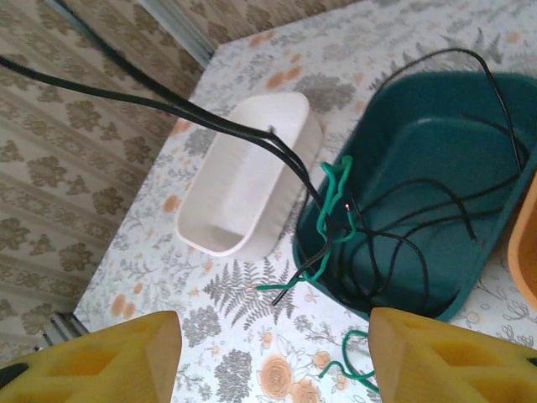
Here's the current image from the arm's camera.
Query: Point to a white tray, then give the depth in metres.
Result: (243, 176), 0.53m
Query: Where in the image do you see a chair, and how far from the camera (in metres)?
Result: I can't answer that: there isn't a chair in the photo.
